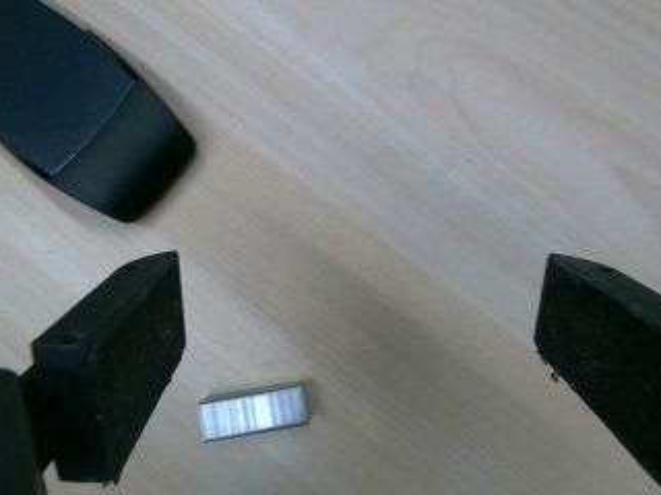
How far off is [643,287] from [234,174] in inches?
4.89

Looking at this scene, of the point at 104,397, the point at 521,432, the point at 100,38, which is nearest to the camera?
the point at 104,397

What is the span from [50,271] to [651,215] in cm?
21.0

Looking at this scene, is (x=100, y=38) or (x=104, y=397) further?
(x=100, y=38)

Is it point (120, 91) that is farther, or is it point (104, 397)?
point (120, 91)

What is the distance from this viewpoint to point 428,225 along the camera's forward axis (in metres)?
0.155

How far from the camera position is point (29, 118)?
0.148 metres

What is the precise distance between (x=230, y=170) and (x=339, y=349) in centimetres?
7.4

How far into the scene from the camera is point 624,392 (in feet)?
0.244

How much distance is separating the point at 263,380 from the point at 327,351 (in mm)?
24

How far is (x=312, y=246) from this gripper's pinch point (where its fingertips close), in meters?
0.045

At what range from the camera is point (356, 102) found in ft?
0.530

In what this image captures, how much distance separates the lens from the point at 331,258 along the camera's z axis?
0.508 feet

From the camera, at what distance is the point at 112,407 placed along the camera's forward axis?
67 mm

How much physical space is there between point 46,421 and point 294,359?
94mm

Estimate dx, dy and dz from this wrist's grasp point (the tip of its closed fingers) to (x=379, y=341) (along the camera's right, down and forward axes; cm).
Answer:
(1.0, 2.5, 3.9)

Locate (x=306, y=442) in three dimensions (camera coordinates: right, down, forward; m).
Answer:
(-0.008, 0.065, 0.148)

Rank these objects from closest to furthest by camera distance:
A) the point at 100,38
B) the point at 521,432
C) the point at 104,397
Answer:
the point at 104,397 < the point at 521,432 < the point at 100,38

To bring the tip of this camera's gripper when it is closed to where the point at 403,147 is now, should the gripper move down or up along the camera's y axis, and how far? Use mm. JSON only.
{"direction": "up", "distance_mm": 42}

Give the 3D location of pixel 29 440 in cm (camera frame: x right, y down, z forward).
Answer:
(-3.6, 2.3, 5.2)

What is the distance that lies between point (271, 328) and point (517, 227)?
9.1 cm

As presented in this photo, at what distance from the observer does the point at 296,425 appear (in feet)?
0.461

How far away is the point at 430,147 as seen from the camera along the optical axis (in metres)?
0.159

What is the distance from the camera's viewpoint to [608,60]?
16.1cm

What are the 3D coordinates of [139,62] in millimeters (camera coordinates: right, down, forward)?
(-72, -70, 166)

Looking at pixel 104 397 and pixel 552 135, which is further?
pixel 552 135

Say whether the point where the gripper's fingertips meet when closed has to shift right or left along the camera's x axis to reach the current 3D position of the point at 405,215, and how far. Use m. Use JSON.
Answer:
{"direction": "right", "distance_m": 0.020}
